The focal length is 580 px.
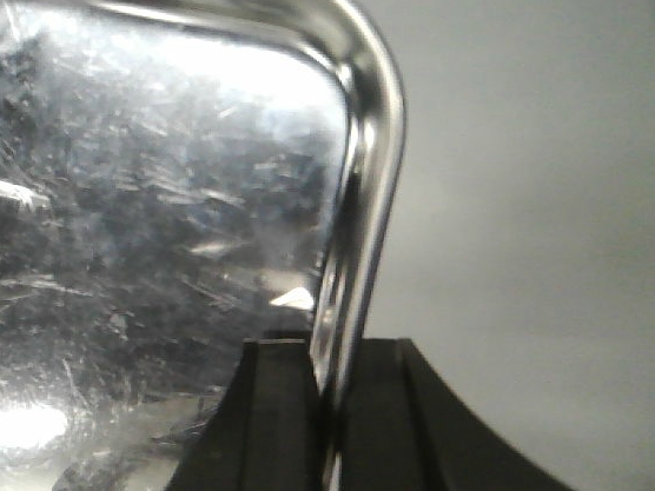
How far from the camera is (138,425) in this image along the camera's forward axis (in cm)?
13.7

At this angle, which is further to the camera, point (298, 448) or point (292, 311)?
point (292, 311)

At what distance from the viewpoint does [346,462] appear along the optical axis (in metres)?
0.087

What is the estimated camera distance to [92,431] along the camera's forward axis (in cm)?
13.6

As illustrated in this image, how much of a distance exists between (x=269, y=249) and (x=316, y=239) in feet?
0.036

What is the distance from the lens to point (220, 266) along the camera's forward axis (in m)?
0.136

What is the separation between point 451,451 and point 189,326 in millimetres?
76

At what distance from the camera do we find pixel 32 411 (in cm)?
13.4

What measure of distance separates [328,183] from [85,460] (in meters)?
0.084

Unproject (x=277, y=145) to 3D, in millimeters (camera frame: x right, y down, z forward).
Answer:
(-11, -23, 133)

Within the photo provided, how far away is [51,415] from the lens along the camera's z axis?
13.5 cm

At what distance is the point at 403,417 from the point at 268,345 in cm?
3.5

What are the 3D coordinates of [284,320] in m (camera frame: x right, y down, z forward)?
(-0.010, 0.017, 0.134)

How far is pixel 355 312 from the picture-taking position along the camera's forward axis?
122mm

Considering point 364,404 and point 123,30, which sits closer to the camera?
point 364,404

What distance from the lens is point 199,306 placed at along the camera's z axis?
0.136 m

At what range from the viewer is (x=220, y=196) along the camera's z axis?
0.134m

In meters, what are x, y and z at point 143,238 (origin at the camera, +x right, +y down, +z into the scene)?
(-0.042, -0.002, 0.134)

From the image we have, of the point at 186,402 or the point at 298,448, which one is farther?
the point at 186,402

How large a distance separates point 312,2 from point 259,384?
0.264 ft

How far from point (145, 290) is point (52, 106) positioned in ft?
0.151
